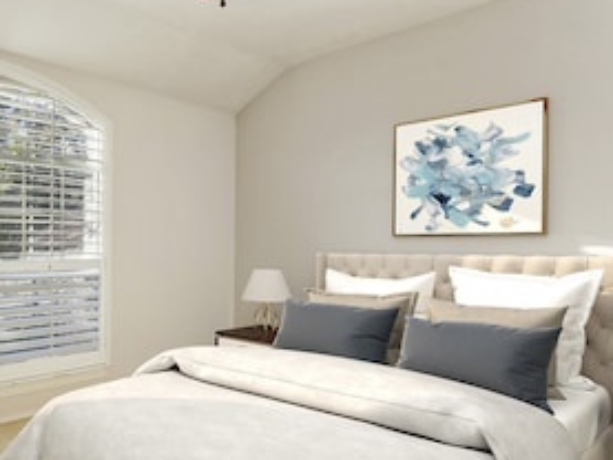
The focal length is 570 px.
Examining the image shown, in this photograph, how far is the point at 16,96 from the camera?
3587mm

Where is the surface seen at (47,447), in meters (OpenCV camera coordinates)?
(-1.07, 0.90, 2.16)

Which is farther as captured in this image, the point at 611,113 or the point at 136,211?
the point at 136,211

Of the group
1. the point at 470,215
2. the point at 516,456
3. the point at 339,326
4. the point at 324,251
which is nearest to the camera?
the point at 516,456

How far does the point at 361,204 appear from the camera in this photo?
169 inches

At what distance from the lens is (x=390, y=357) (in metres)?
3.40

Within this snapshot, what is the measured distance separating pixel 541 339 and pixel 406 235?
1559 mm

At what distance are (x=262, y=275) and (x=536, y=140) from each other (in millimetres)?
1992

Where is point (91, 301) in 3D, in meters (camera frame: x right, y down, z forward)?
(-1.61, 0.54, 4.02)

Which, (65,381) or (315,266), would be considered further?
(315,266)

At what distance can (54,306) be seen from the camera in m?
3.78

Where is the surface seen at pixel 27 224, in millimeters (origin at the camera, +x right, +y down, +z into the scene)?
(-1904, -38, 3622)

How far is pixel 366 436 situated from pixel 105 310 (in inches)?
109

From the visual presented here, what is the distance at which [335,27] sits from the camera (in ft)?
13.4

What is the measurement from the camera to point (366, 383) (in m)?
2.22

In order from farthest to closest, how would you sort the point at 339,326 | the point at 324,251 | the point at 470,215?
the point at 324,251 → the point at 470,215 → the point at 339,326

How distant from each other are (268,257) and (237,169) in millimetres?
886

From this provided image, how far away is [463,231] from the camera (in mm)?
3788

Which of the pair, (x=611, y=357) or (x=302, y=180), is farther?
(x=302, y=180)

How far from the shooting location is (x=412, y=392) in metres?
2.09

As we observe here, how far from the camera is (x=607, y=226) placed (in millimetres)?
3397

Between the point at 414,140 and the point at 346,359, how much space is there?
1.81 metres

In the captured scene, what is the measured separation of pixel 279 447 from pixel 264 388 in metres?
0.61
